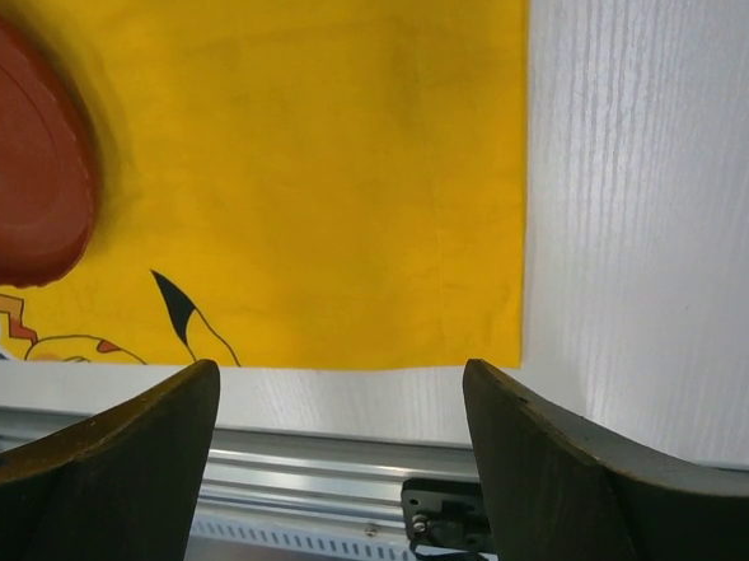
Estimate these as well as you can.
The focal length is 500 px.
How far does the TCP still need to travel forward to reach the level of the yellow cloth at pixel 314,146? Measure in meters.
About 0.131m
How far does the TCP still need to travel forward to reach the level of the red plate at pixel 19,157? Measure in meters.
About 0.160m
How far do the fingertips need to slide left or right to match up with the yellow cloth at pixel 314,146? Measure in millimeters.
Left: 14mm
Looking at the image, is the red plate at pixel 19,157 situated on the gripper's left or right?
Left
